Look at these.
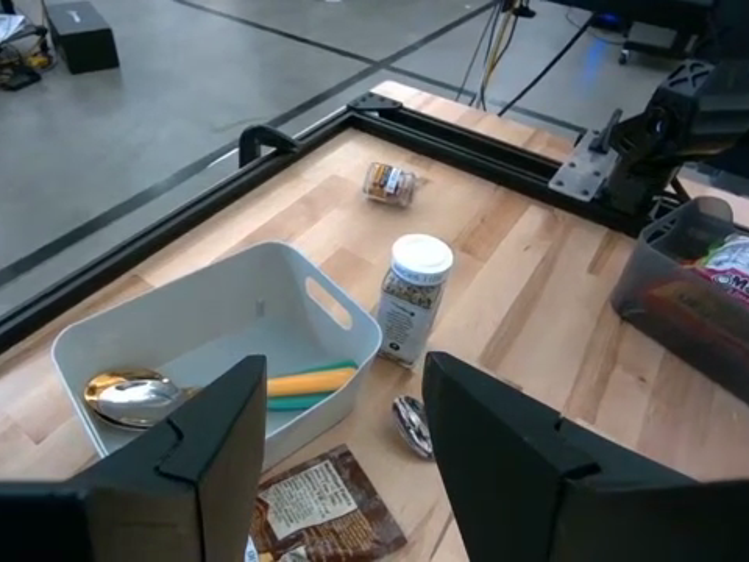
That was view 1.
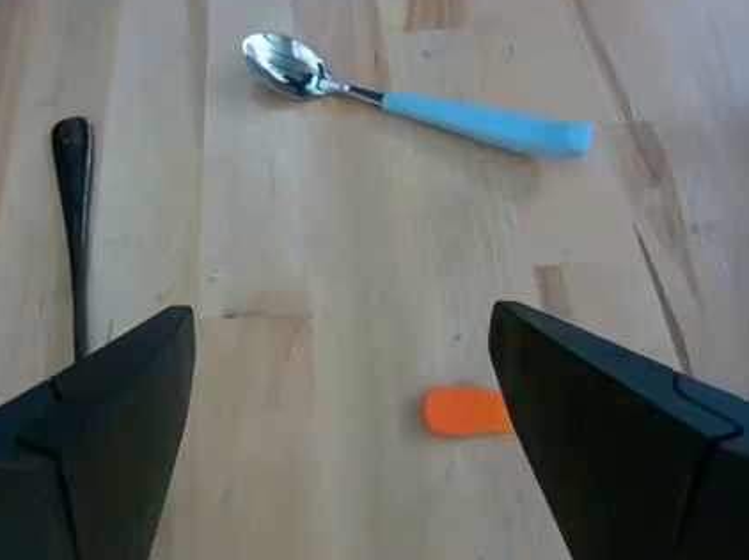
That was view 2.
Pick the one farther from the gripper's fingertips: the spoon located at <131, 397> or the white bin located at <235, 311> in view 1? the white bin
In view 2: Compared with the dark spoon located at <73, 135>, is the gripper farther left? no
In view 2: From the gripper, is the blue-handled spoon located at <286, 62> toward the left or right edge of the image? left
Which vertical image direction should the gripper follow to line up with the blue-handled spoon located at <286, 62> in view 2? up
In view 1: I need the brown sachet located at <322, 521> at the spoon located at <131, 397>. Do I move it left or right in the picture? left
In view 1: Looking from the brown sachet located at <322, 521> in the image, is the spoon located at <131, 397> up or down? up
